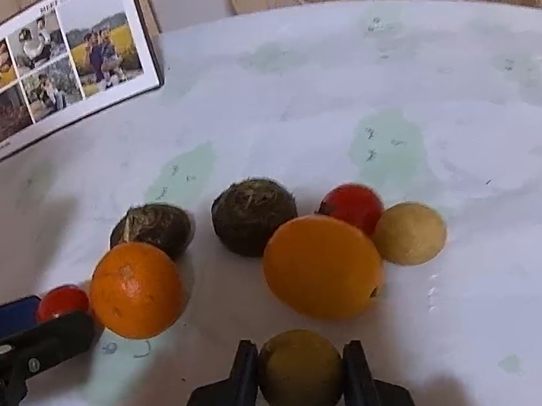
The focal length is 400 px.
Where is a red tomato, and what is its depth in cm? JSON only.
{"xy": [353, 204], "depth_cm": 15.9}
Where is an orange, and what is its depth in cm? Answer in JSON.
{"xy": [324, 269], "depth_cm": 13.0}
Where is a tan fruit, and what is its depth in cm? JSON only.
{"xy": [411, 230], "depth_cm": 14.5}
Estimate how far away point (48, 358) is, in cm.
12.4
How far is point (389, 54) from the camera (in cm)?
29.8
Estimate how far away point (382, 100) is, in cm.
24.9
